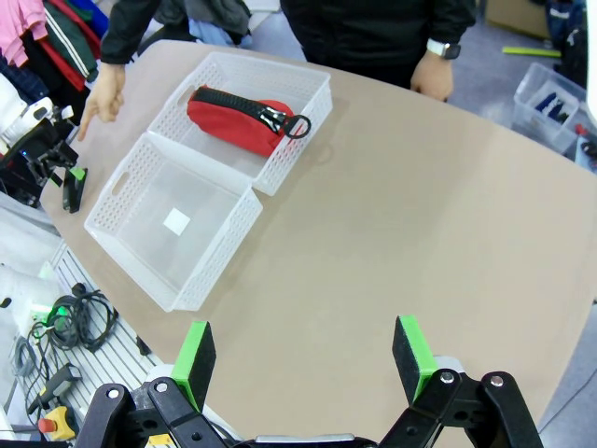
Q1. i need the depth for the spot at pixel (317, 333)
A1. 43.5 cm

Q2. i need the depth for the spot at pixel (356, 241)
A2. 46.4 cm

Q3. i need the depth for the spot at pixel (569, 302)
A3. 33.9 cm

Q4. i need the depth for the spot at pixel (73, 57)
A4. 133.5 cm

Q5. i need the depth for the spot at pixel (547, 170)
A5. 40.8 cm

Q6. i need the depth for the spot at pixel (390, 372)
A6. 38.8 cm

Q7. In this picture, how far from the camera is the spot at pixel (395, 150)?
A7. 49.5 cm

